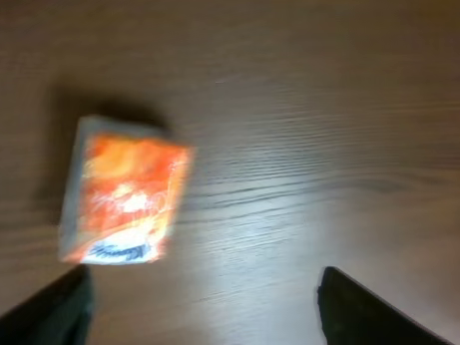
For alignment with the snack packet at pixel 129,170, the direction of travel is left.
Aligning the fingers with the snack packet at pixel 129,170, as seen in the wrist camera, takes a vertical move of 4 mm up.
The gripper's remaining advance to be level with the snack packet at pixel 129,170 is 68 mm.
